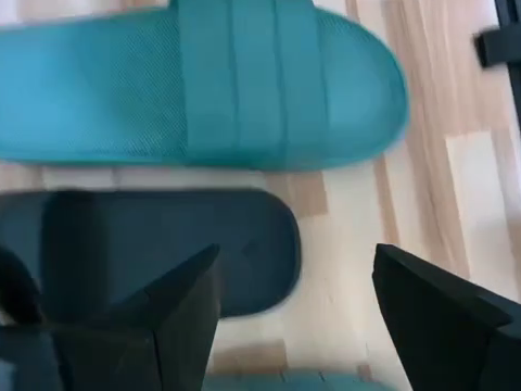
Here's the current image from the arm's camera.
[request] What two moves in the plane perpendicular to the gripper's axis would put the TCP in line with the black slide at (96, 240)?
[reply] left by 4.2 in, down by 1.3 in
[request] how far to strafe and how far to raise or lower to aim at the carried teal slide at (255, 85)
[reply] left by 0.7 in, up by 1.9 in
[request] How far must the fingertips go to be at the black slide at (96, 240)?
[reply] about 5.5 in
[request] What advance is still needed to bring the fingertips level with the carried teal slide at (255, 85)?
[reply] about 3.1 in
